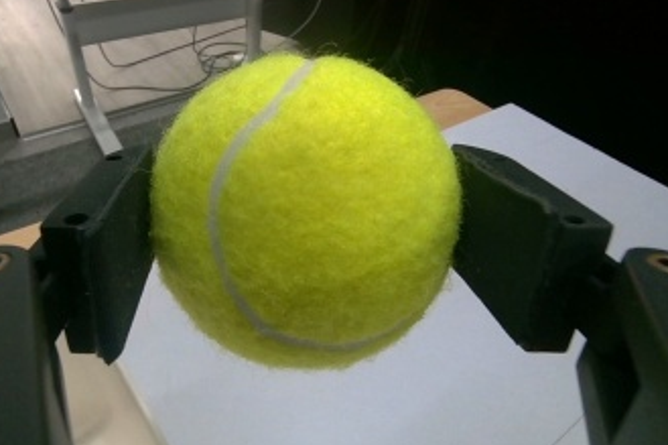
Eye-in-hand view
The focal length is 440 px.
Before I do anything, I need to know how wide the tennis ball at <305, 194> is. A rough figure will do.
Something like 0.07 m.
